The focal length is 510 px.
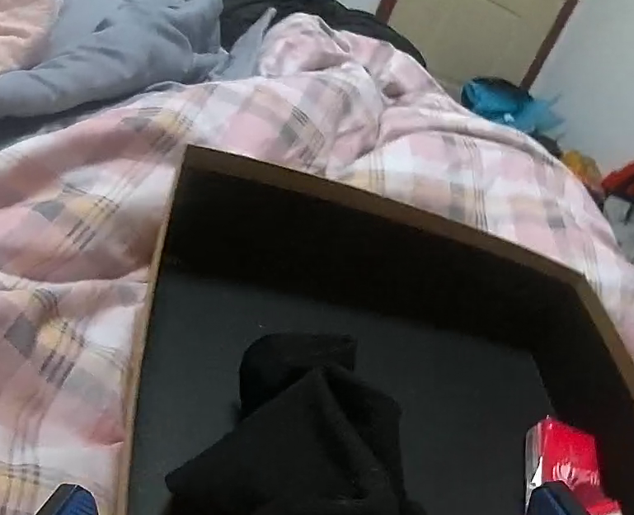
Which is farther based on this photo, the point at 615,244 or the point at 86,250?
the point at 615,244

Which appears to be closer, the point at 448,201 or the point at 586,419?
the point at 586,419

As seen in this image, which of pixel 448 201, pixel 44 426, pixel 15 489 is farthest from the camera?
pixel 448 201

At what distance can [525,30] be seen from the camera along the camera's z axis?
2105 millimetres

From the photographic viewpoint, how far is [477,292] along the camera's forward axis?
0.363 m

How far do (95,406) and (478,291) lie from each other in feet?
0.903

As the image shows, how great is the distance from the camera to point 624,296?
384 mm

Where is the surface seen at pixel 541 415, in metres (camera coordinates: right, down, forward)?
(0.171, 0.114, 0.341)

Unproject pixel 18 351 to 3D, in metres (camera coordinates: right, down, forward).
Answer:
(-0.124, 0.035, 0.181)

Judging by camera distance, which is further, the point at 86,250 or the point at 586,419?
the point at 586,419

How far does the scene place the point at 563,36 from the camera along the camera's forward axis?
2.104 metres

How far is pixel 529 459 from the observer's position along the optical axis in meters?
0.293

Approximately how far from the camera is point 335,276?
1.123 ft

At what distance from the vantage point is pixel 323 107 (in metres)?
0.418

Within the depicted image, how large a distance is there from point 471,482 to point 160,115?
30.0 centimetres

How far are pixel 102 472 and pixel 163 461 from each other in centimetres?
3.7

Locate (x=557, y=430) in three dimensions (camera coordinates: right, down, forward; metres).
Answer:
(0.164, 0.111, 0.299)

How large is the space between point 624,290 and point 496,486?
226 millimetres

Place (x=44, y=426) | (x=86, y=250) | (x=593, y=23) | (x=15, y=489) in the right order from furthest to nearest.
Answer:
(x=593, y=23) > (x=86, y=250) > (x=44, y=426) > (x=15, y=489)

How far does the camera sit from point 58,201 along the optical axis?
0.260 m

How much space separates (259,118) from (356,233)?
0.403 ft

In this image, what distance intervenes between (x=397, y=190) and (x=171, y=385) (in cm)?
23.6

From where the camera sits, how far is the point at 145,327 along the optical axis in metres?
0.174
